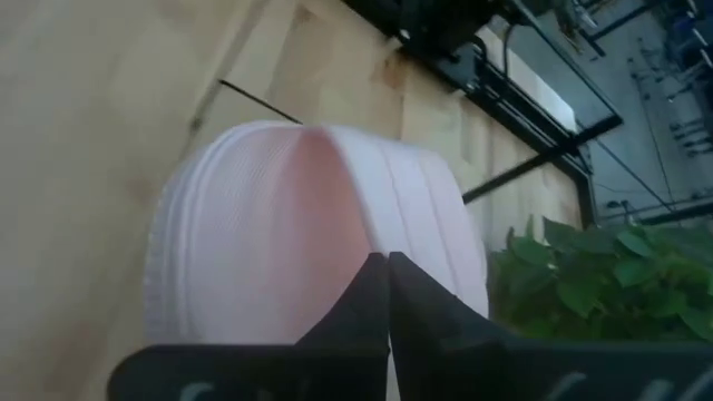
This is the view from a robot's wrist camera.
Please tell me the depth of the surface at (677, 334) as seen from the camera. Looks like 10 in.
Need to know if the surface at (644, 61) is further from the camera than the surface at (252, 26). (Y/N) Y
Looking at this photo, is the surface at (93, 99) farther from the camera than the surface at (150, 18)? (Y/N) N
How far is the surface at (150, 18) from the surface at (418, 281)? That's roughly 11 in.
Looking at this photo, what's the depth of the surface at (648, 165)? I'd estimate 153 in.
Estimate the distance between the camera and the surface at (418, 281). The camera is 3 in from the surface at (418, 281).
